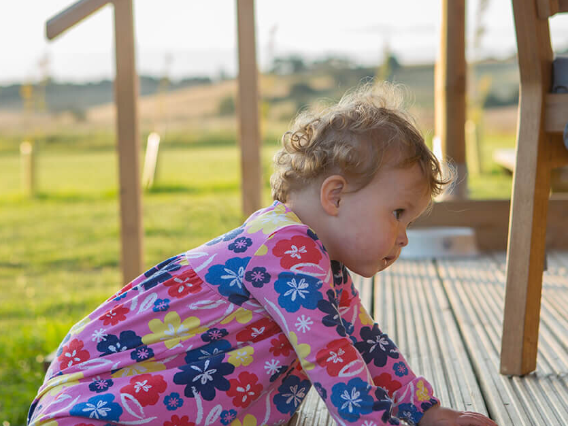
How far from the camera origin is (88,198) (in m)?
7.55

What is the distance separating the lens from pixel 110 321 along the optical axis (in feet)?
3.74

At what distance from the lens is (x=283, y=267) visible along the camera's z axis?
1.07 m

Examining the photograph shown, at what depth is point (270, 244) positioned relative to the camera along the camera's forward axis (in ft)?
3.57

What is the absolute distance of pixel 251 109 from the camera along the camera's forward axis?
2172mm

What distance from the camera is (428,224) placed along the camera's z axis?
2.82 m

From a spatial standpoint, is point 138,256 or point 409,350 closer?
point 409,350

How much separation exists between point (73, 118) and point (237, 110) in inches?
345

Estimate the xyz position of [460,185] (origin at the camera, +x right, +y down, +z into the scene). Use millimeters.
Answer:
(695, -109, 2969)

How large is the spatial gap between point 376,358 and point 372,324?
0.07 m

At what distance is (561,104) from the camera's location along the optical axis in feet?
4.36

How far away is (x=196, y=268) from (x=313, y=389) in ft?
1.25

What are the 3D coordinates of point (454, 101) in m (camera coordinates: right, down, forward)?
(0.66, -0.43, 2.92)

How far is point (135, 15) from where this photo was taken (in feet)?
6.90

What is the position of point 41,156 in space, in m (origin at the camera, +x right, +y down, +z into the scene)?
(-3.54, -0.82, 11.11)

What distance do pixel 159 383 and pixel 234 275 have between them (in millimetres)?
185

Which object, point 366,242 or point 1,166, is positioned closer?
point 366,242

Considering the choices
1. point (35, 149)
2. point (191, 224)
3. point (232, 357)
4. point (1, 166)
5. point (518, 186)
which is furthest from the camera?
point (1, 166)

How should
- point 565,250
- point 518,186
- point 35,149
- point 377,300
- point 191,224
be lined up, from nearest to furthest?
point 518,186 < point 377,300 < point 565,250 < point 191,224 < point 35,149

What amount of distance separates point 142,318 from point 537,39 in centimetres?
81

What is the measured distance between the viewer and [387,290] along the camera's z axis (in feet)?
7.17

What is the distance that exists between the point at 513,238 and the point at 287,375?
1.65 ft
